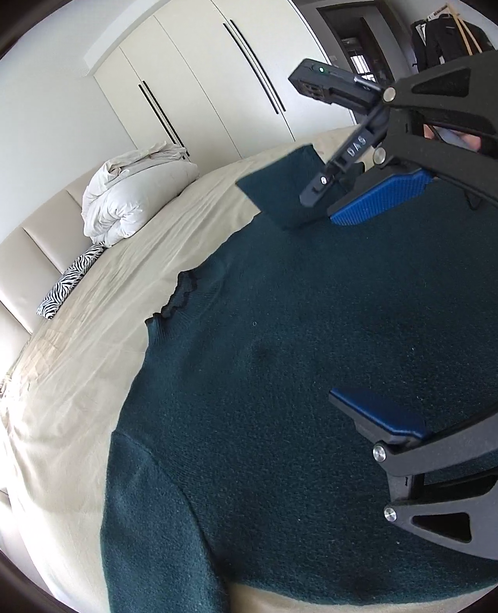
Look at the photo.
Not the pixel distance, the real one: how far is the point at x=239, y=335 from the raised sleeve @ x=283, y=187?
8.3 inches
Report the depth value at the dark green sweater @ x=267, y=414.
6.0 inches
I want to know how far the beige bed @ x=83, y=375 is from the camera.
12.9 inches
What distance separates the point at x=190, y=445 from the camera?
6.2 inches
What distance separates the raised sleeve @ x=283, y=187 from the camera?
11.8 inches
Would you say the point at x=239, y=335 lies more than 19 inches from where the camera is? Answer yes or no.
No
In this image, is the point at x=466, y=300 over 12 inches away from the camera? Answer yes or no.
No
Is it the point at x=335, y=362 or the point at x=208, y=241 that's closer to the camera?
The point at x=335, y=362
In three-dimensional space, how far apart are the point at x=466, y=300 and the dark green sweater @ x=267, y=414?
6.9 inches
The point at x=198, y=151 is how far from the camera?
71.4 inches
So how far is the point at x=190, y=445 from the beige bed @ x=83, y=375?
11.6 inches
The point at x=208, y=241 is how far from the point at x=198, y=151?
75.3 inches
